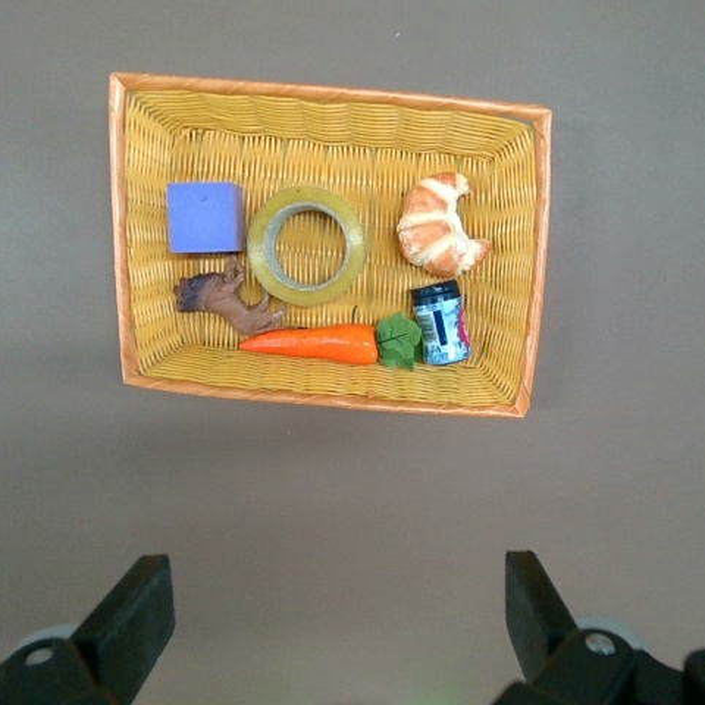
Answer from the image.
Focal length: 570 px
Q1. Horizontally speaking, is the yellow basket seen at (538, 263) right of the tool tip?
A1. yes

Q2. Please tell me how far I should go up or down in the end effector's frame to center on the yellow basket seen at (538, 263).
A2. up 4.0 inches

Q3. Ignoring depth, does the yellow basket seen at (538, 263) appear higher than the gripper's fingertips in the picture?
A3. yes

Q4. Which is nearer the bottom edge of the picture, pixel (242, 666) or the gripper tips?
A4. pixel (242, 666)

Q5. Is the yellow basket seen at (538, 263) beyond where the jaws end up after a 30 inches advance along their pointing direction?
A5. no

